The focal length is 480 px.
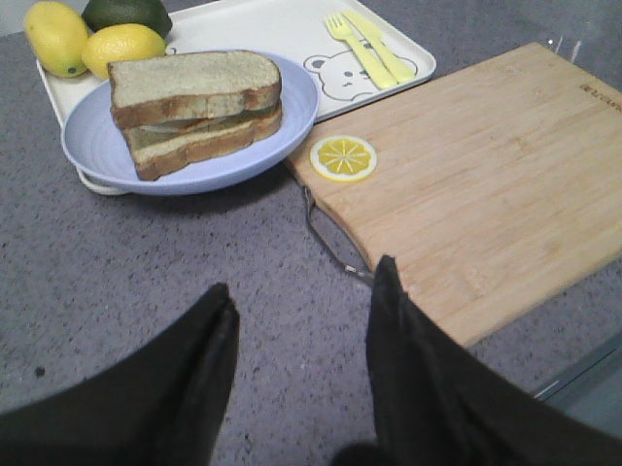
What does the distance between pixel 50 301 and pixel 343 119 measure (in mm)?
289

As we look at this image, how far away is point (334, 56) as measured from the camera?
0.549 m

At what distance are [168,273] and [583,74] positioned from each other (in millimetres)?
457

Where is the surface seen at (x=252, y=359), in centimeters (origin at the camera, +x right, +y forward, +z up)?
(-3.9, 31.1, -9.7)

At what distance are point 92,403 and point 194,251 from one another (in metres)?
0.306

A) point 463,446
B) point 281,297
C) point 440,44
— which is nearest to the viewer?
point 463,446

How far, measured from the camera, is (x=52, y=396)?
0.070m

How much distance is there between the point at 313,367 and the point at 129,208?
204 mm

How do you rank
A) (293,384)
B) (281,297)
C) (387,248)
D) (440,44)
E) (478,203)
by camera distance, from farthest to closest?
(440,44), (478,203), (387,248), (281,297), (293,384)

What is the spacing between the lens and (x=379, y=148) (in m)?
0.439

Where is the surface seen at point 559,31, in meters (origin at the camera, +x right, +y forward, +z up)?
(0.302, 0.585, 0.219)

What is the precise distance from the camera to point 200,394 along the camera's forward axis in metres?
0.086

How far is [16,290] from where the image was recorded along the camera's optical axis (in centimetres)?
34.3

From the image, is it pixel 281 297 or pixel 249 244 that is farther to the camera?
pixel 249 244

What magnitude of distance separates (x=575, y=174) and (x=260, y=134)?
10.70 inches

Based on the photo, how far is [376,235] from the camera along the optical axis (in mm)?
375

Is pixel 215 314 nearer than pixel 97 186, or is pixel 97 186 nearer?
pixel 215 314

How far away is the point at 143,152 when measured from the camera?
0.382 metres

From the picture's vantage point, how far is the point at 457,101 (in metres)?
0.479

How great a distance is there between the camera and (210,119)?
0.398 meters

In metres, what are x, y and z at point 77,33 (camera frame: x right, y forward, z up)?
(-0.237, 0.487, 0.180)

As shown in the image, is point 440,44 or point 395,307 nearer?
point 395,307

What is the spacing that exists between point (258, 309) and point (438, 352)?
0.852 ft
